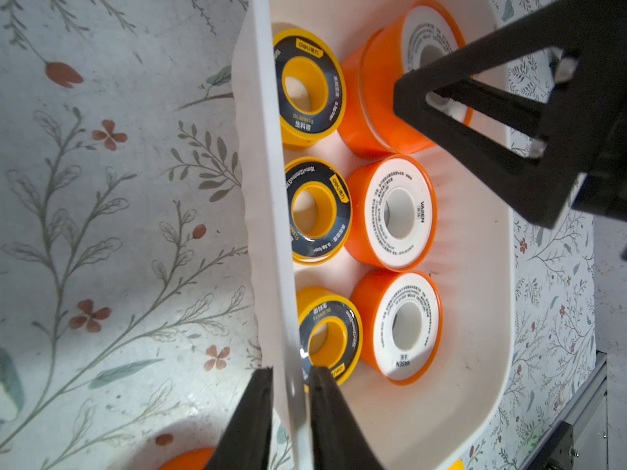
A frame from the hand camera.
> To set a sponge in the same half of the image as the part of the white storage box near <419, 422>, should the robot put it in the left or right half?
right
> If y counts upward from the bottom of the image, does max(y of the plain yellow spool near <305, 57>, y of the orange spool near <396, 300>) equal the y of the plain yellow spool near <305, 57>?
yes
